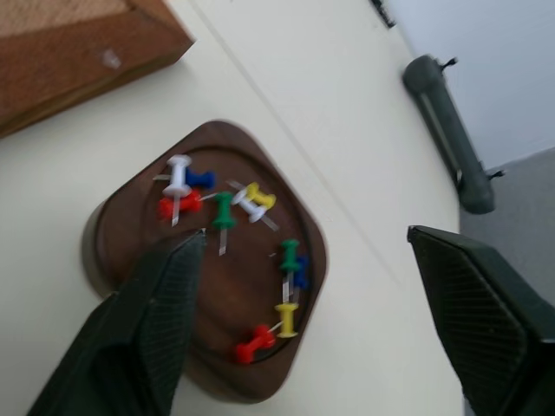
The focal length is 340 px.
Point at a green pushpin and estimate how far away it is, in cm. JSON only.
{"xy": [224, 221], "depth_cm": 14.0}
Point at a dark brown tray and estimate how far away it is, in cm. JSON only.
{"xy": [239, 289], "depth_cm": 14.0}
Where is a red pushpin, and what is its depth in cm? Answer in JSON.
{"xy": [263, 340], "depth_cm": 13.6}
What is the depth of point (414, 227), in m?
0.10
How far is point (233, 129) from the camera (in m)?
0.17
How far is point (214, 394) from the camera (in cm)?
12.6
